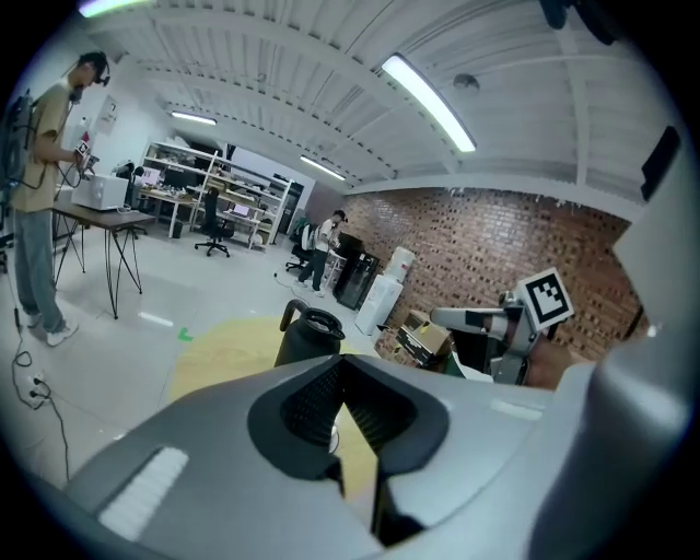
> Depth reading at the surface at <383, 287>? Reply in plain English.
Around 215 centimetres.
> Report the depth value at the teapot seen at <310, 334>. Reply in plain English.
Somewhere near 32 centimetres.
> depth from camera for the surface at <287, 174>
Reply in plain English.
About 456 centimetres from the camera.
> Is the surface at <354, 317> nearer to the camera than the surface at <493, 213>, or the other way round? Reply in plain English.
The surface at <493, 213> is closer.
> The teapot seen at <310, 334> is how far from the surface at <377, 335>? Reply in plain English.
I'd say 199 centimetres.
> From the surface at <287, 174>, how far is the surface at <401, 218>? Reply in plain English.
About 410 centimetres, straight-line.
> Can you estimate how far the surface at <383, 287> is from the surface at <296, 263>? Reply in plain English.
About 267 centimetres, straight-line.
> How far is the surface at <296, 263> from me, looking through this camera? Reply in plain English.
The depth is 408 centimetres.
